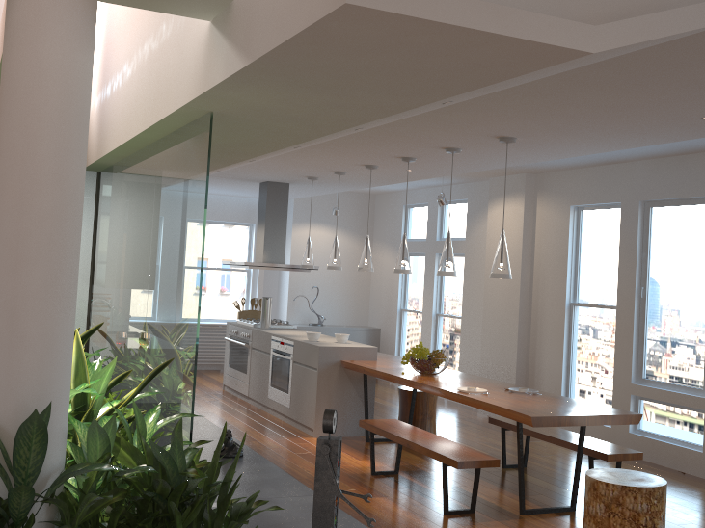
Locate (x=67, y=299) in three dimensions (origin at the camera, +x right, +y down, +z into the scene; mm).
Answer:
(-1061, 131, 3195)

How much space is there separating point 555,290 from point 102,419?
617 cm

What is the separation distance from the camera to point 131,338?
5.60 m

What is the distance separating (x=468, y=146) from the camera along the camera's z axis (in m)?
6.48

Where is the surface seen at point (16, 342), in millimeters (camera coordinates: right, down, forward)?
(-1206, 282, 3083)

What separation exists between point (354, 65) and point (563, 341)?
627 cm

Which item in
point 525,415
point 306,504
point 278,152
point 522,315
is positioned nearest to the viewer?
point 306,504

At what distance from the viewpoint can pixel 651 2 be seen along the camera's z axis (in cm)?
299

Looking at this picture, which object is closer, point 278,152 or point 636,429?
point 278,152

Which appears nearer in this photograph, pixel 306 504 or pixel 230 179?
pixel 306 504

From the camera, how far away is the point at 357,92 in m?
3.54

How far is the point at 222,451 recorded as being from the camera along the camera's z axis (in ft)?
16.7

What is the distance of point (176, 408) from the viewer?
4414 millimetres

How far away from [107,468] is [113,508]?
0.23 metres

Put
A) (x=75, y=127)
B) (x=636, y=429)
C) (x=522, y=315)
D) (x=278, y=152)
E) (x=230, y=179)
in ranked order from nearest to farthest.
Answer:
(x=75, y=127) → (x=278, y=152) → (x=636, y=429) → (x=522, y=315) → (x=230, y=179)

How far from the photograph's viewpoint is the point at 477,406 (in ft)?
19.3

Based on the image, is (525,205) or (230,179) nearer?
(525,205)

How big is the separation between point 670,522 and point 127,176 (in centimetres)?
439

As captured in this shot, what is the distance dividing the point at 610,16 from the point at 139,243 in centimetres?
357

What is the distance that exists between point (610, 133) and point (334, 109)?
2.42 meters

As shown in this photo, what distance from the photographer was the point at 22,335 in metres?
3.08

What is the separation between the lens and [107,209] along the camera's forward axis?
270 inches

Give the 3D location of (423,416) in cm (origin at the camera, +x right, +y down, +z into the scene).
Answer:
(66, 142, 801)
